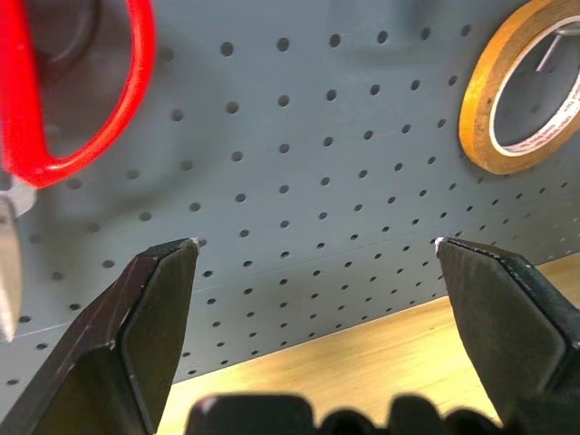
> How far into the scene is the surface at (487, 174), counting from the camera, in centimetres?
around 24.4 cm
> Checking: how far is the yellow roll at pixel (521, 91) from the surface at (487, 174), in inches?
around 2.3 in
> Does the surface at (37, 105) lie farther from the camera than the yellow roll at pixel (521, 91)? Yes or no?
no
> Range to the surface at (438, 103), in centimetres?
around 19.8 cm
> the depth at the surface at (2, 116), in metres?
around 0.105 m
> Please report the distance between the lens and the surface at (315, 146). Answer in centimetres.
around 18.9 cm
